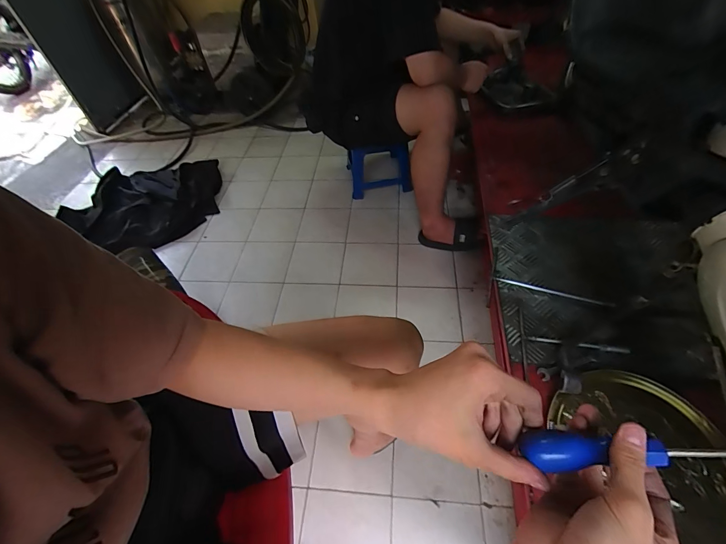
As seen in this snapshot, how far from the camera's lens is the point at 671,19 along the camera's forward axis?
29.83 inches

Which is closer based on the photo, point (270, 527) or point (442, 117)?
point (270, 527)

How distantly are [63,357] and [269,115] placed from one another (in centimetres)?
197.0

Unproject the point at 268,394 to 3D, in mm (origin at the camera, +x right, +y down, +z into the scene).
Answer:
(-91, 119, 322)

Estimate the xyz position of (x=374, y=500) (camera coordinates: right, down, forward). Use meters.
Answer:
(0.026, 0.530, 0.774)

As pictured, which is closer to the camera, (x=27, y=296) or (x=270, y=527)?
(x=27, y=296)

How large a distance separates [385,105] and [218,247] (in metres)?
0.821

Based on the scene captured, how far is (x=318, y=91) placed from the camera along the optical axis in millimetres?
1271

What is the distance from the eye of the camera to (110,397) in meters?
0.282

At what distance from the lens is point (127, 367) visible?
0.276 metres

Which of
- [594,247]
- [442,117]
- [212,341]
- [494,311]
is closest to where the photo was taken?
[212,341]

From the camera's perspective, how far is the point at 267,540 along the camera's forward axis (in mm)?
437

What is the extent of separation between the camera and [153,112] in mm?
2089

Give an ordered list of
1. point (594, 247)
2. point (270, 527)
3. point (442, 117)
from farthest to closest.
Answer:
point (442, 117), point (594, 247), point (270, 527)

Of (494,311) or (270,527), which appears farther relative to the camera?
(494,311)

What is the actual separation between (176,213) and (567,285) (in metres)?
1.451

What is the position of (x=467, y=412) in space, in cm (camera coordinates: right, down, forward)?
(7.6, 10.2, 24.2)

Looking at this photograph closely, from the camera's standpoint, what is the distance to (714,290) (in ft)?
1.264

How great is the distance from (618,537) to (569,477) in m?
0.066

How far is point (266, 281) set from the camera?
120.9 centimetres

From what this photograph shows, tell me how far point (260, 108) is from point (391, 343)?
187.1 centimetres

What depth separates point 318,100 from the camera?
1.254 metres

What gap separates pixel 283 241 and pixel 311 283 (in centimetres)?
24.7
